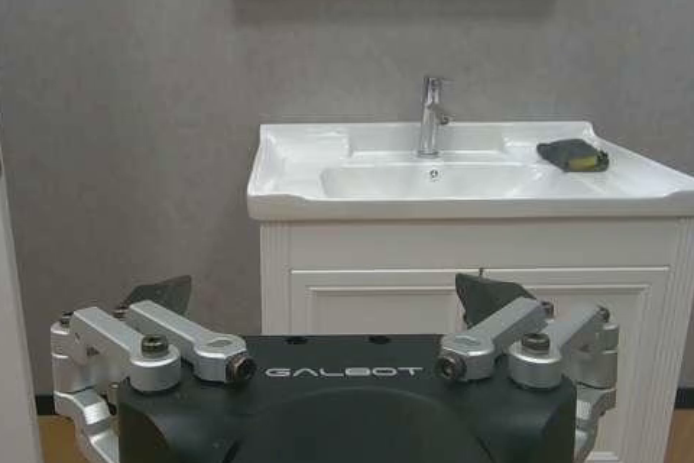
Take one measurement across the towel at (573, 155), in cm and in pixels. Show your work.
Physical size ≈ 14.4 cm
Edge pixels: (538, 155), (607, 155)
Size in the image = 607 - 538 = 69 px
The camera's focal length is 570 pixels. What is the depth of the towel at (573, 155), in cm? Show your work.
Depth = focal length * physical size / size in the image = 570 * 14.4 / 69 = 119.0 cm
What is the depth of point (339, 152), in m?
1.347
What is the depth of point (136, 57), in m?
1.358
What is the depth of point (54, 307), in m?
1.474
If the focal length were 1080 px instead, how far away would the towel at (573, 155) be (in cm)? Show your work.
Depth = focal length * physical size / size in the image = 1080 * 14.4 / 69 = 225.4 cm
